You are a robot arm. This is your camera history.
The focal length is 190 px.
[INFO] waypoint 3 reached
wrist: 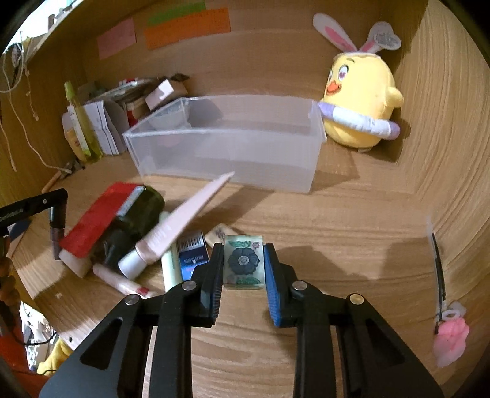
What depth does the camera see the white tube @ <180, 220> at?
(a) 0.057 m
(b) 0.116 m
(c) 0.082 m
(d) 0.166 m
d
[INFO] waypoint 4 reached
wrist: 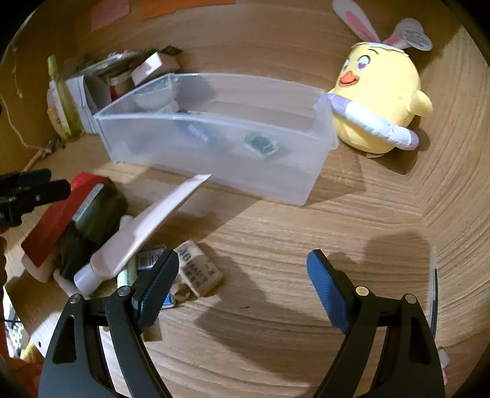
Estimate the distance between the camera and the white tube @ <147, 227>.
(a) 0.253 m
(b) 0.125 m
b
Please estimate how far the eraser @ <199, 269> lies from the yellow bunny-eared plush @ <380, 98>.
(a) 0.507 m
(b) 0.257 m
b
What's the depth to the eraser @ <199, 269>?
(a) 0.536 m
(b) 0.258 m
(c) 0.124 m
c
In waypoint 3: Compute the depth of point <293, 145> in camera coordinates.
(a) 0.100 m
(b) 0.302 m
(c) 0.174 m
c
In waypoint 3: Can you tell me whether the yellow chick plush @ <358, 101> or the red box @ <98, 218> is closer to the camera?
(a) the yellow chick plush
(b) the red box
b
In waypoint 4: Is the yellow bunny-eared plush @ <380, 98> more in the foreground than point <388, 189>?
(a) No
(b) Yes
b
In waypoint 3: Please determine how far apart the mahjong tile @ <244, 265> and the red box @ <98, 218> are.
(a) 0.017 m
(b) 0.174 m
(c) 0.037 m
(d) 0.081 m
b
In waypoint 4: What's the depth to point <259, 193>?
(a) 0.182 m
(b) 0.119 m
a
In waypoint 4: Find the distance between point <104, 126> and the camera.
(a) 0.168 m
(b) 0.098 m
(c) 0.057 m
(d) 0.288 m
a
